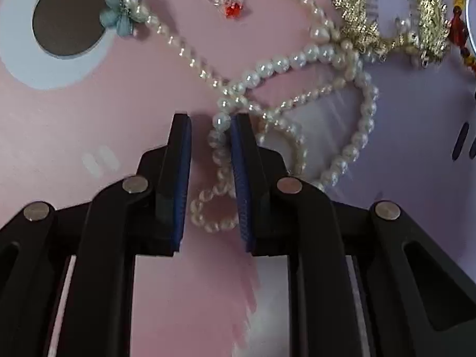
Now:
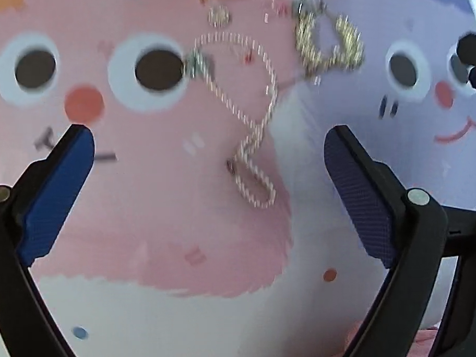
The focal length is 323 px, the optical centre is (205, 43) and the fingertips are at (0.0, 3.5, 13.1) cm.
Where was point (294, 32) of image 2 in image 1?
out of view
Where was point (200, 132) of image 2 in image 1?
[113, 142]
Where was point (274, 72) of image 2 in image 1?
[284, 49]
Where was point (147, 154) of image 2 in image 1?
[27, 164]
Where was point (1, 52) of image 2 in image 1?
out of view
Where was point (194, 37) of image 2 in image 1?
out of view
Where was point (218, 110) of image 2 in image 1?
[153, 106]
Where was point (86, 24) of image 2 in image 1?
out of view
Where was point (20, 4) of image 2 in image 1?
out of view
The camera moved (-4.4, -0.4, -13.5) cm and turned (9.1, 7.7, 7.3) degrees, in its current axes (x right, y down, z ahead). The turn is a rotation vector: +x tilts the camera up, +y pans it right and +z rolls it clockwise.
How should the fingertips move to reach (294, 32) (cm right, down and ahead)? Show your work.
Match in image 1: out of view, so can't triangulate
Estimated depth: about 29.4 cm
Right of the camera: about 8.3 cm
Down from the camera: about -1.1 cm
From the fingertips = (right, down, depth) - fingertips = (8.3, -1.1, 29.4) - (0.0, 3.5, 13.1) = (8.3, -4.6, 16.3) cm
Between the fingers? no
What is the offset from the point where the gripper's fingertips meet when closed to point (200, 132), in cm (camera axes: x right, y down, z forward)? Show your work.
Match in image 1: (113, 142)
Lens distortion: small
Without the rotation = (113, 142) rotated by (-9.1, -7.7, -7.3) degrees = (74, 224)
Disparity in x = 74 - 200 = -126 px
Pixels from centre = 74 - 205 = -131 px
Depth = (focal length * move right - pixels from centre * move ahead) / disparity = (323 * (-4.4) - (-131) * (-13.5)) / (-126) = (-1421.2 - 1768.5) / (-126) = -3189.7 / (-126) = 25.3 cm
Right of the camera: about -0.5 cm
Down from the camera: about 7.2 cm
From the fingertips = (right, down, depth) - fingertips = (-0.5, 7.2, 25.3) - (0.0, 3.5, 13.1) = (-0.5, 3.7, 12.2) cm
Between the fingers? no
